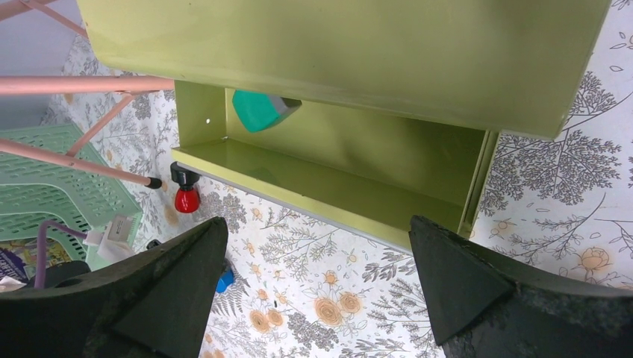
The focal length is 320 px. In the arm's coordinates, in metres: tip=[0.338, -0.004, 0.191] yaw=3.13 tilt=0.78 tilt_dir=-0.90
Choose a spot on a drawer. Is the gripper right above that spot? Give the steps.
Drawer: at (363, 167)
Going straight down, the gripper lands at: (397, 170)
Error right in the picture: about -0.026 m
Error up in the picture: about 0.000 m
Picture right, in the arm's axes = (cos(yaw), sin(yaw)) = (cos(3.13), sin(3.13)) = (-1.000, 0.012)
Picture up, in the arm's axes = (-sin(yaw), cos(yaw)) = (-0.012, -1.000)
Move = error right * picture right + error up * picture up = -0.026 * (-1.000, 0.012) + 0.000 * (-0.012, -1.000) = (0.026, 0.000) m
Goal = tip + move = (0.338, -0.004) + (0.026, 0.000) = (0.364, -0.004) m
Distance to move = sqrt(0.026^2 + 0.000^2) = 0.026 m
Lined up (within 0.02 m)? 0.026 >= 0.02, so no
